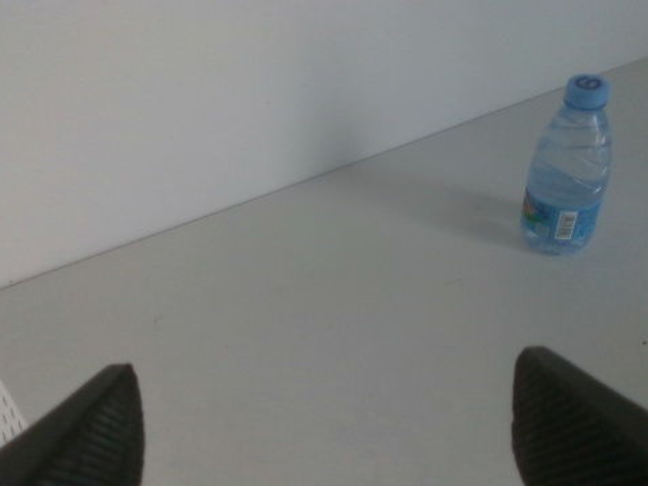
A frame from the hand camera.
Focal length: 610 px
Q: Given the surface at 110,446 and the surface at 118,112, return the one closer to the camera.
A: The surface at 110,446 is closest.
Q: Given the surface at 581,365 and the surface at 104,317, return the one closer to the camera.
A: The surface at 581,365 is closest.
Q: Given the surface at 427,27 and the surface at 629,101, return the one closer to the camera.
A: The surface at 427,27 is closest.
Q: what is distance of the surface at 200,311 to the camera
A: The depth is 56cm.
